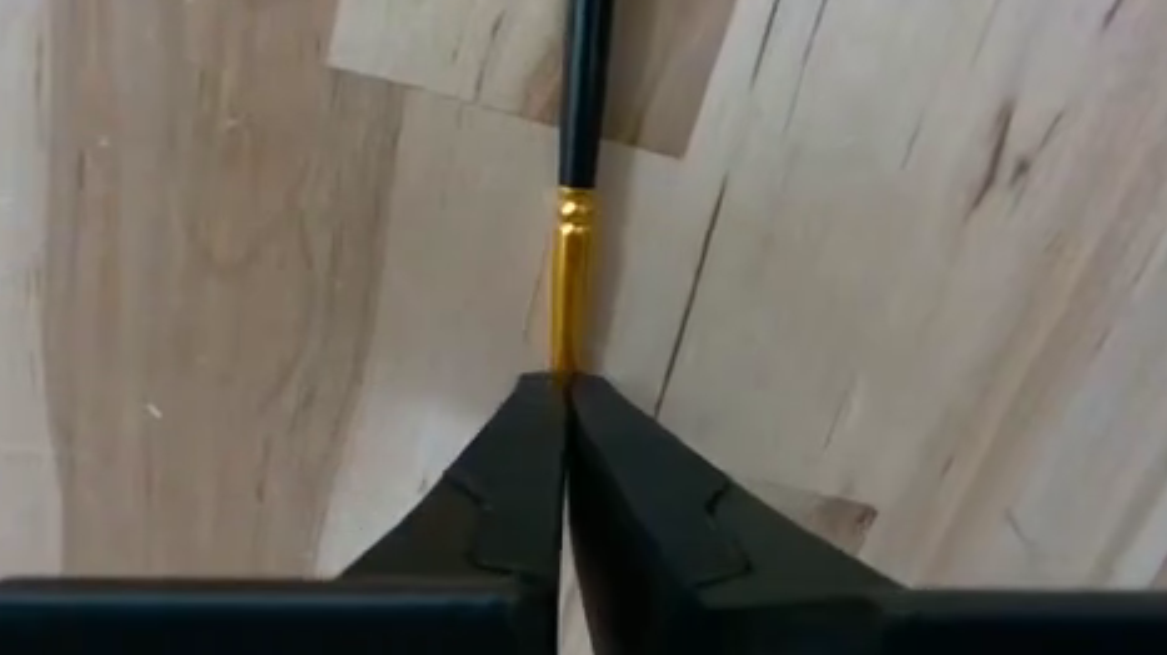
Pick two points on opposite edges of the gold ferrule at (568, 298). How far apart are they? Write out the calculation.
True size ≈ 2.3 cm
Edges: (563, 378), (577, 191)
Apparent size = √((577 − 563)² + (378 − 191)²) = 188 px
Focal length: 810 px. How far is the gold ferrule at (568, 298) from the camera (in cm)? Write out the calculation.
Distance = focal length × true size ÷ apparent size = 810 × 2.3 ÷ 188 = 9.9 cm
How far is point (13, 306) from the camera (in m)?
0.096
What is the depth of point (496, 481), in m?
0.074
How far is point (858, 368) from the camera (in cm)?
10.2
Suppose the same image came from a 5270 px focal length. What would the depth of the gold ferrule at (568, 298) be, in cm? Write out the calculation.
Distance = focal length × true size ÷ apparent size = 5270 × 2.3 ÷ 188 = 64.5 cm
